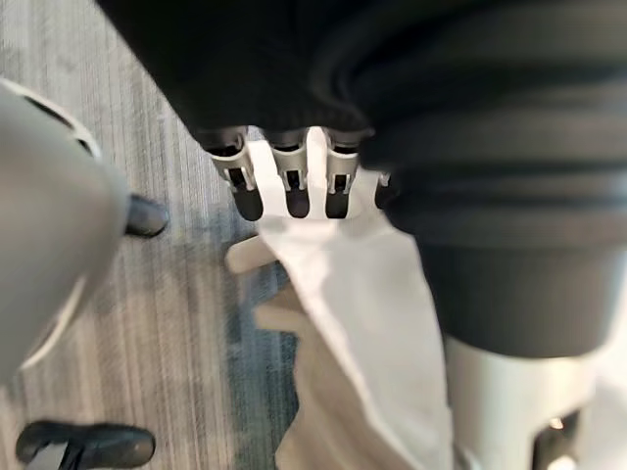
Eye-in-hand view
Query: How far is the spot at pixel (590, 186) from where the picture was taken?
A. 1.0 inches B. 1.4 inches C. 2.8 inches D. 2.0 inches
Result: D. 2.0 inches
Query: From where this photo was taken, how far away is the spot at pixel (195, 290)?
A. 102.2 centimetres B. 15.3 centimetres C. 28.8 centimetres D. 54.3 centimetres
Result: D. 54.3 centimetres
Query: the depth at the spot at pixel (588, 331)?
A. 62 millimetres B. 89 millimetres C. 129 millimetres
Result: A. 62 millimetres
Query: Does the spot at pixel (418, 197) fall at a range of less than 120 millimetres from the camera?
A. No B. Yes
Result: B. Yes
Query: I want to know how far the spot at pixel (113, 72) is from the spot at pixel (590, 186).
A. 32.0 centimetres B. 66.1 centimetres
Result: B. 66.1 centimetres
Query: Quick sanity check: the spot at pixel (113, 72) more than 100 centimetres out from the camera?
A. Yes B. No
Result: B. No
